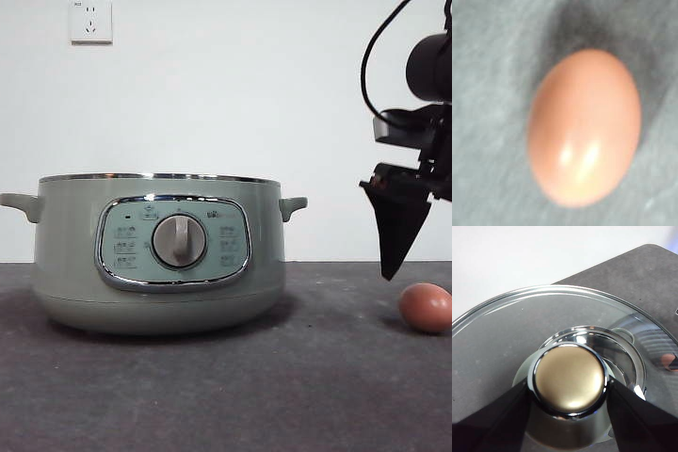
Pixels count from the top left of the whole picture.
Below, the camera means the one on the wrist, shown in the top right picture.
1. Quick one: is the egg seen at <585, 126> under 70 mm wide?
Yes.
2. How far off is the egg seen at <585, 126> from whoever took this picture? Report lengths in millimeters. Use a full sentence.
The egg seen at <585, 126> has a depth from the camera of 145 mm.
